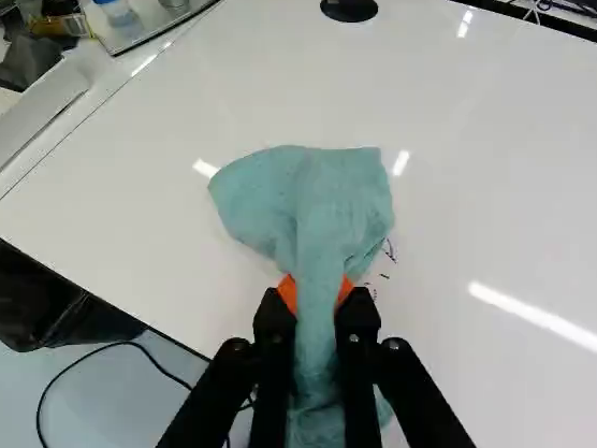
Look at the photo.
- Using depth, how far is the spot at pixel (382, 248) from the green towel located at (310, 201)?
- 9.7 cm
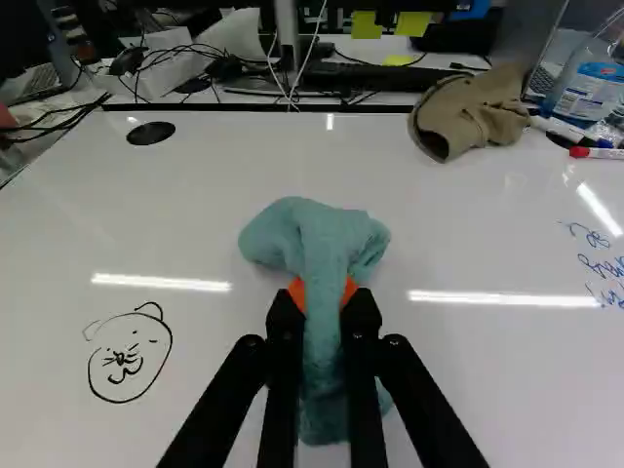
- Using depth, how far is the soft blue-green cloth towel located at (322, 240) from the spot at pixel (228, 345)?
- 14.9 cm
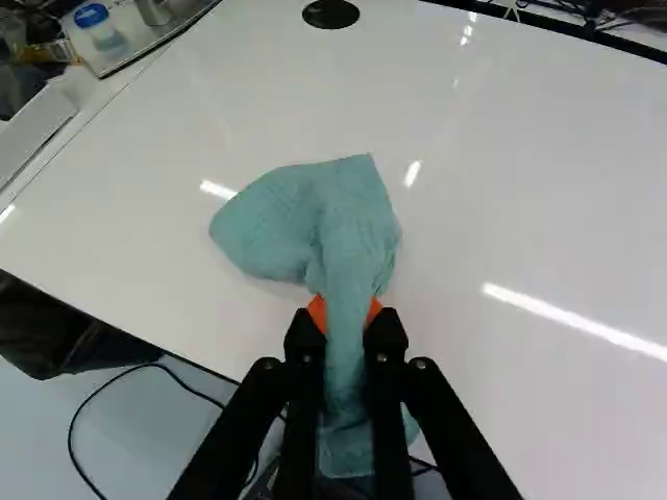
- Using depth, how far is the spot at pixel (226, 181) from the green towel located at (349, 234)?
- 17.5 cm
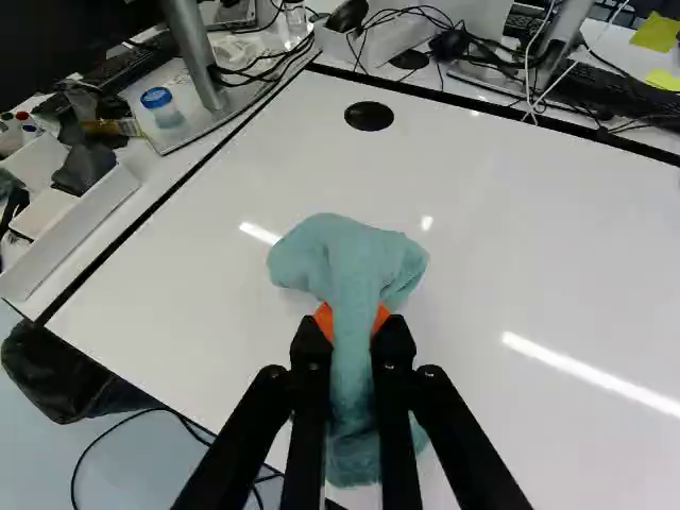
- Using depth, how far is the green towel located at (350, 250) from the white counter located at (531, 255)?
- 28.3 cm
